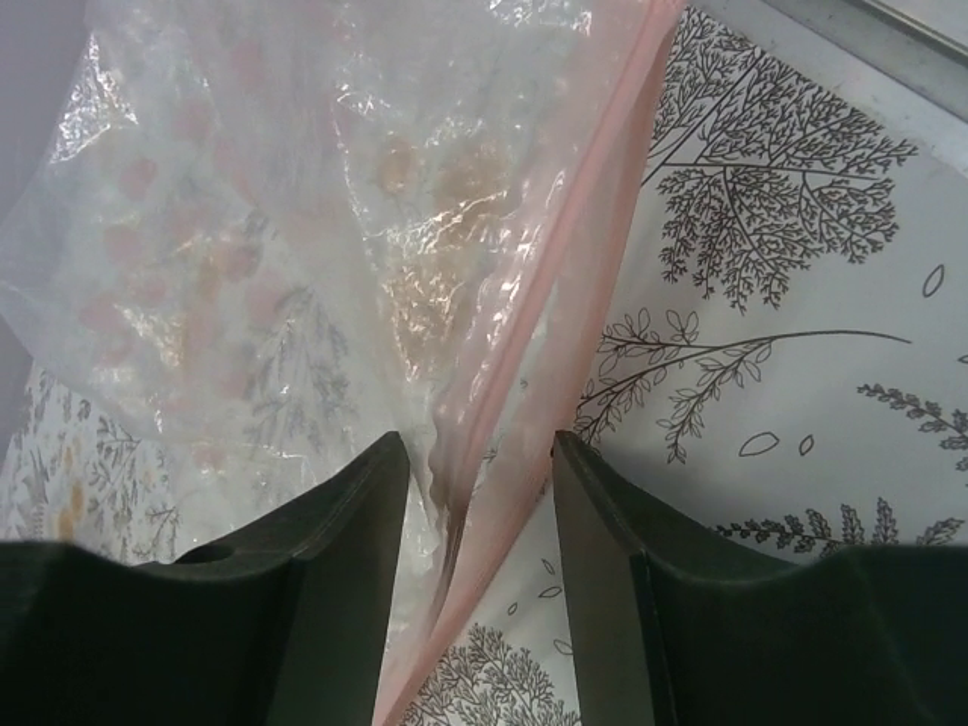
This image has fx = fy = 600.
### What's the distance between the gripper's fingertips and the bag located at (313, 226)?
13.2 centimeters

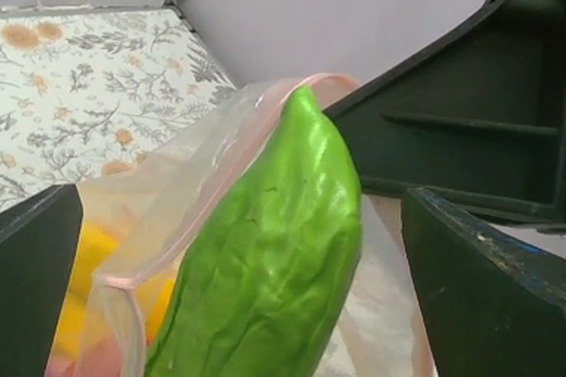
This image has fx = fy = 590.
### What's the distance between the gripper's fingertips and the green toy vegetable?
2.2 centimeters

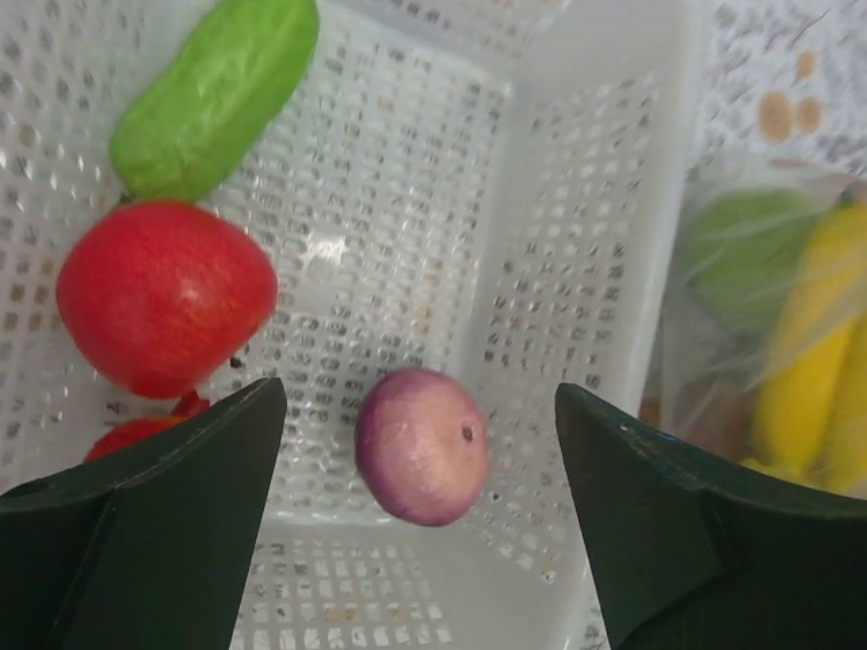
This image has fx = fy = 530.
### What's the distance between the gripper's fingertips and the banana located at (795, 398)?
23.6 centimeters

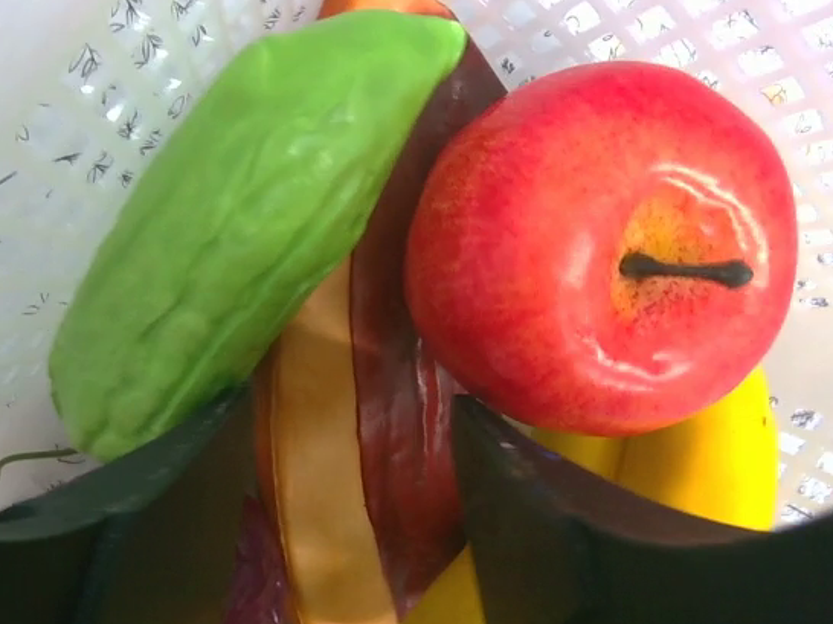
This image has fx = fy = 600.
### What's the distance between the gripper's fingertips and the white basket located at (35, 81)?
11.8 centimeters

